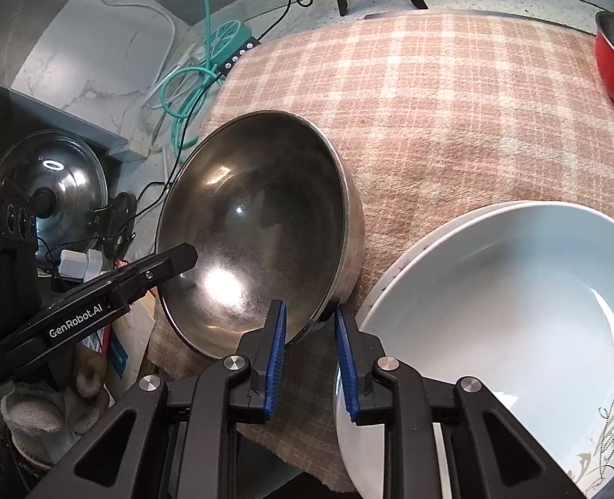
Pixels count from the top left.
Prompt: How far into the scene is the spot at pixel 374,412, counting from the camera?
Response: 2.6 in or so.

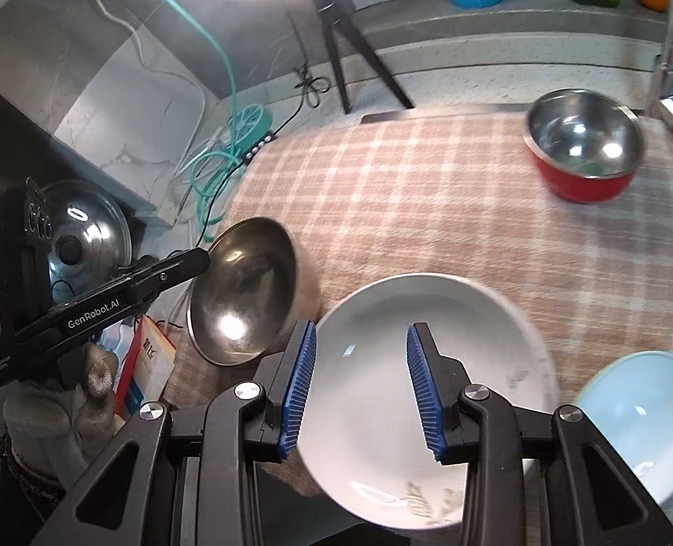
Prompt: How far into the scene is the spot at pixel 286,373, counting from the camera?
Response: 3.6 in or so.

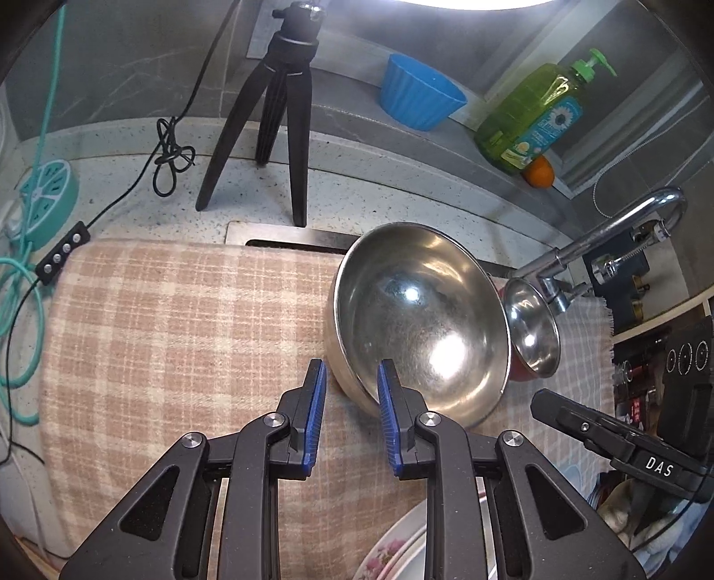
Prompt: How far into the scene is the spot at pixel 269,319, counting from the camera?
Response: 7.7 in or so.

